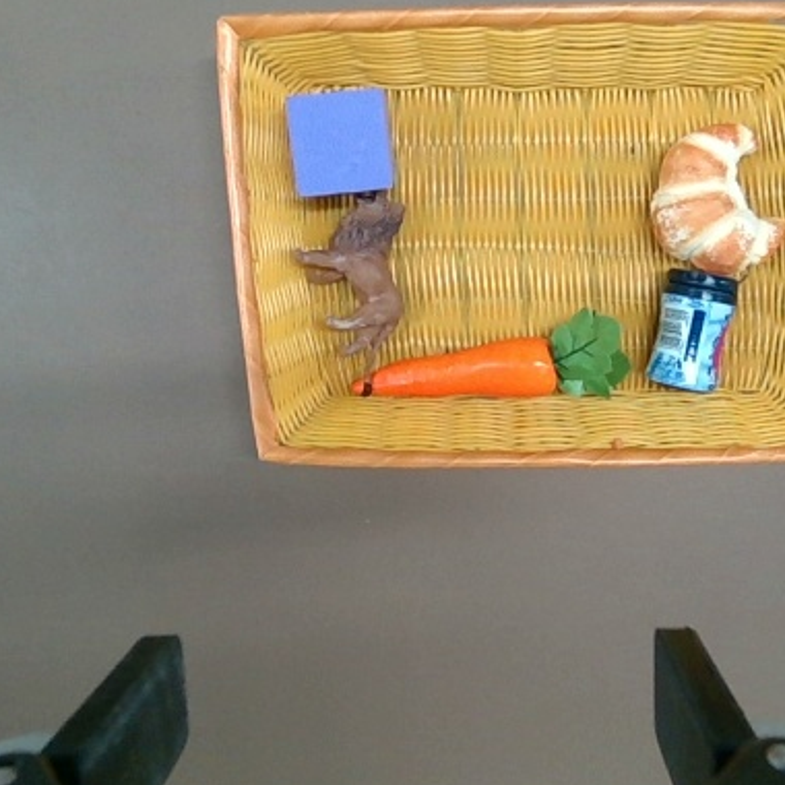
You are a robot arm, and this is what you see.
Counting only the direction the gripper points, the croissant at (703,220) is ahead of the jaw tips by 0.361 meters.
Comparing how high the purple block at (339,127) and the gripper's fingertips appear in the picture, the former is higher.
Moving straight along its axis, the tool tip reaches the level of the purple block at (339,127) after 0.344 meters.
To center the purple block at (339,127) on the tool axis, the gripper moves 0.069 meters left and 0.158 meters up.
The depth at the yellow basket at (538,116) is 0.547 meters.
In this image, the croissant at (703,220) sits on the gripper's right.
